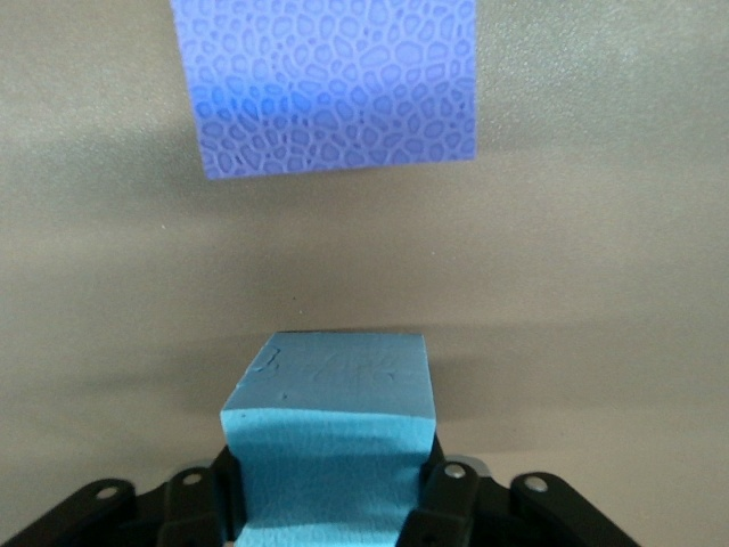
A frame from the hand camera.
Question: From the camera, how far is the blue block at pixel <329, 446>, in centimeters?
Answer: around 12.0 cm

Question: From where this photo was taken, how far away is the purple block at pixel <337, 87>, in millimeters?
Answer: around 86 mm

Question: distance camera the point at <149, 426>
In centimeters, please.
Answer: around 19.3 cm

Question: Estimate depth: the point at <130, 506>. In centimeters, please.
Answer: around 10.4 cm

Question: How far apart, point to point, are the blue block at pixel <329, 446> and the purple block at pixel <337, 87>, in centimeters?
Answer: around 9.0 cm

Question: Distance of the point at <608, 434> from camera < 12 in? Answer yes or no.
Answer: yes

